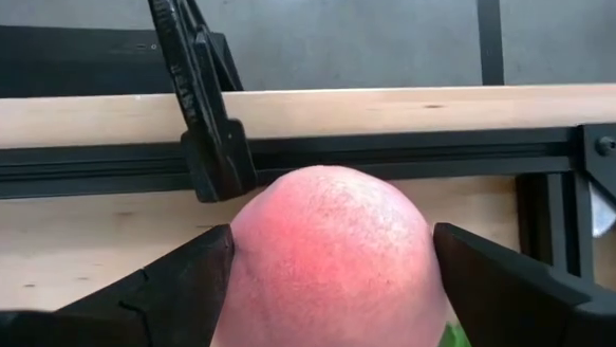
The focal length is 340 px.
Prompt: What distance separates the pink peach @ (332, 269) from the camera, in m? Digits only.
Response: 0.090

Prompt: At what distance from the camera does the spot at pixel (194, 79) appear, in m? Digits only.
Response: 0.103

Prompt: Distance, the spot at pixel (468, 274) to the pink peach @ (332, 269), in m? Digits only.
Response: 0.035

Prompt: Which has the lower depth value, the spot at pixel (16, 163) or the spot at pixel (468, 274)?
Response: spot at pixel (468, 274)

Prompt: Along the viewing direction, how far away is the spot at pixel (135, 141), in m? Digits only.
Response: 0.138

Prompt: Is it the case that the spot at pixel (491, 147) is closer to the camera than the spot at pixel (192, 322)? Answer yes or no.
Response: no

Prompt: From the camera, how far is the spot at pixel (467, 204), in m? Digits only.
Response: 0.159

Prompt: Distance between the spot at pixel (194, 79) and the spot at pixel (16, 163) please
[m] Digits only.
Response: 0.087

